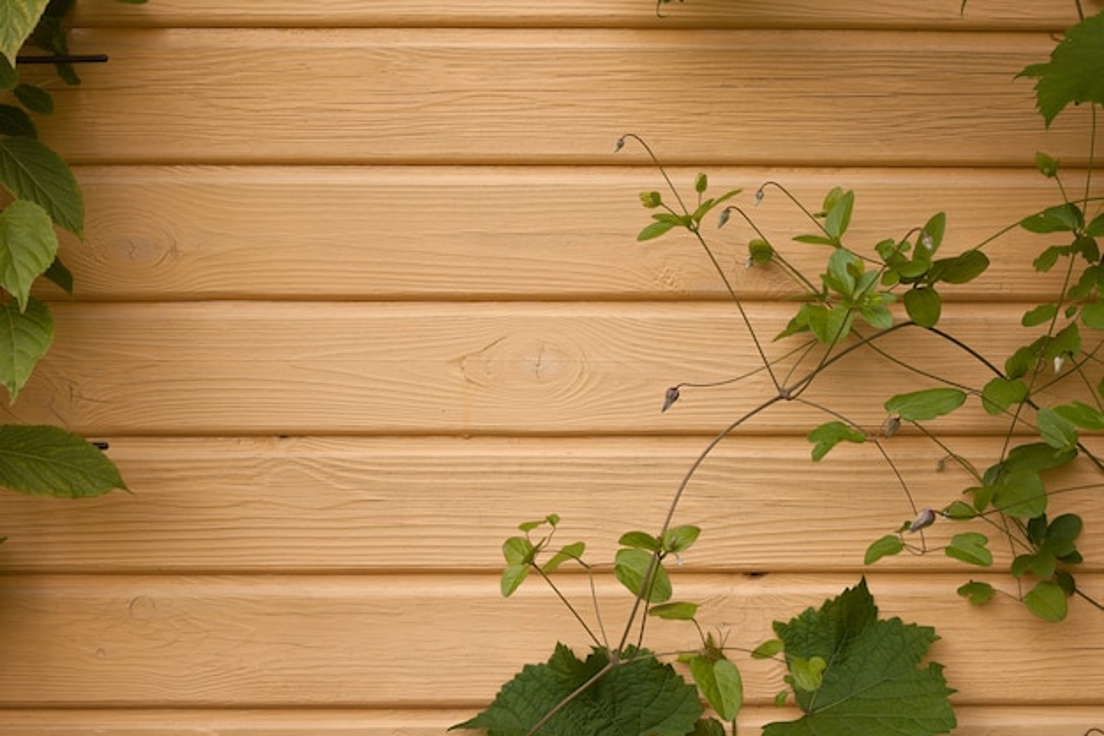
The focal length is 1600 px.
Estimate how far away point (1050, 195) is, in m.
1.334
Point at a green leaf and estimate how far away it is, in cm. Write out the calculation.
Position in the image: (926, 403)
Endpoints: (886, 410), (965, 398)
Span in the image = √((965 − 886)² + (410 − 398)²) = 80 px
Actual span ≈ 6.5 cm
Depth = focal length × actual span ÷ span in the image = 1600 × 6.5 ÷ 80 = 130.0 cm
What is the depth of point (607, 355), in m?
1.326
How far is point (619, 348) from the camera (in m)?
1.326
